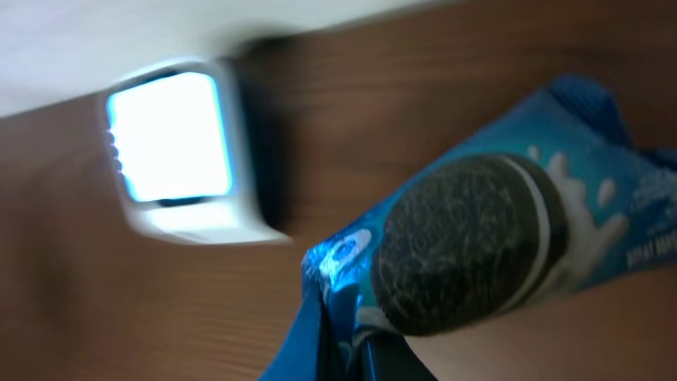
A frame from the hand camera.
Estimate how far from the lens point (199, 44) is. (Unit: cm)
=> 29 centimetres
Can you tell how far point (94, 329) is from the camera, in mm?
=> 326 millimetres
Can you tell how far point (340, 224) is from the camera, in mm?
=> 240 millimetres
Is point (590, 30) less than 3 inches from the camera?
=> no
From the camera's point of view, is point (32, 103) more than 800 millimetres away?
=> no
